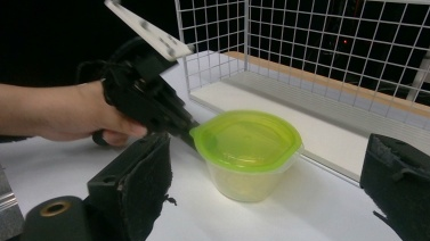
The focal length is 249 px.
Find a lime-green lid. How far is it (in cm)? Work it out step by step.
Pixel: (248, 154)
Edge pixels: (195, 141), (300, 141)
Apparent span = 300 - 195 = 105 px
Actual span ~ 10.5 cm
Distance from the camera = focal length * actual span / apparent span = 249 * 10.5 / 105 = 24.9 cm
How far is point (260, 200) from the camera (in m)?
0.26
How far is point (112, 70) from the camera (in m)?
0.26
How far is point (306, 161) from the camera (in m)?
0.32
